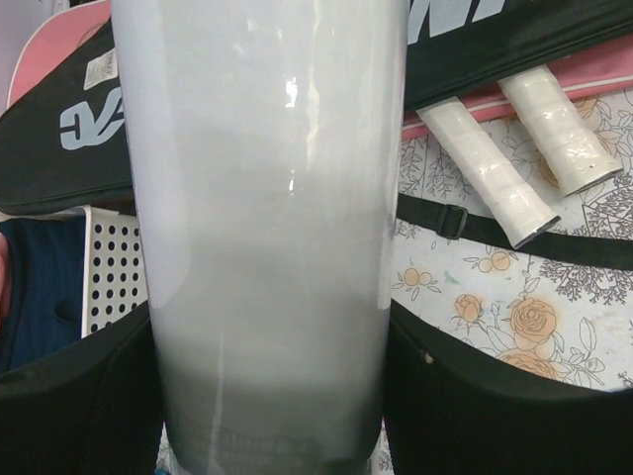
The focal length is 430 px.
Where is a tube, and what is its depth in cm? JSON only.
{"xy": [267, 198], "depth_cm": 8.0}
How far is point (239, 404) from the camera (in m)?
0.094
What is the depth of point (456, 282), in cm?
30.1
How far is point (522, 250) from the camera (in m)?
0.279
